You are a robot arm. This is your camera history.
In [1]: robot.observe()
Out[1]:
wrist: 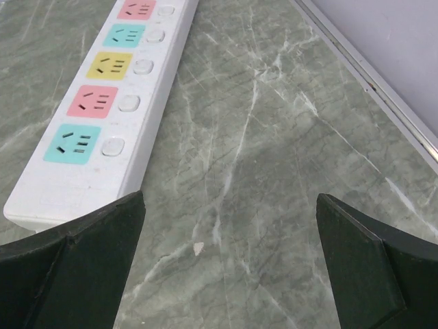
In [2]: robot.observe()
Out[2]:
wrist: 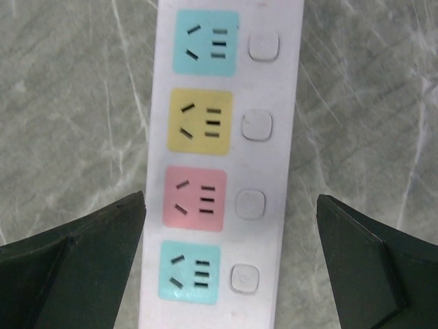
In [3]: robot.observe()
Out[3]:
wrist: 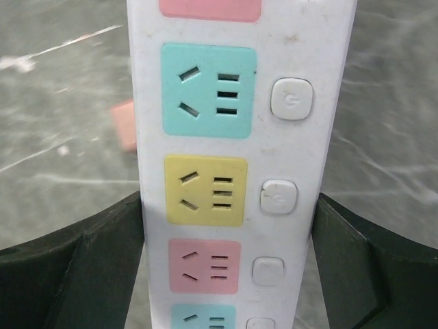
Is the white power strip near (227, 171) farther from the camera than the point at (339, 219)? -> Yes.
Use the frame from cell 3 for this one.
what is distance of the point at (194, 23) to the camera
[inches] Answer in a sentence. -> Looking through the camera, the point at (194, 23) is about 4 in away.
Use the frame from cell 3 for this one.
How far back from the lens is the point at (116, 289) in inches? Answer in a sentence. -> The camera is separated from the point at (116, 289) by 4 in.
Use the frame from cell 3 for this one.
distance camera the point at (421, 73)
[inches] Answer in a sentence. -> The distance between the lens and the point at (421, 73) is 10 in.
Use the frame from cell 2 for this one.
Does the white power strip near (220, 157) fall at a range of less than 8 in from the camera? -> Yes.
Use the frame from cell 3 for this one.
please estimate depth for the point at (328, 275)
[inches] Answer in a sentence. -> From the lens, the point at (328, 275) is about 4 in away.
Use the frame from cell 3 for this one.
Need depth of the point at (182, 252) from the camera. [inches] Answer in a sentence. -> The depth of the point at (182, 252) is 5 in.
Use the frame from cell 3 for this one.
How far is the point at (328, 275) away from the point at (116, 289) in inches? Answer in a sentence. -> The point at (328, 275) and the point at (116, 289) are 3 in apart.
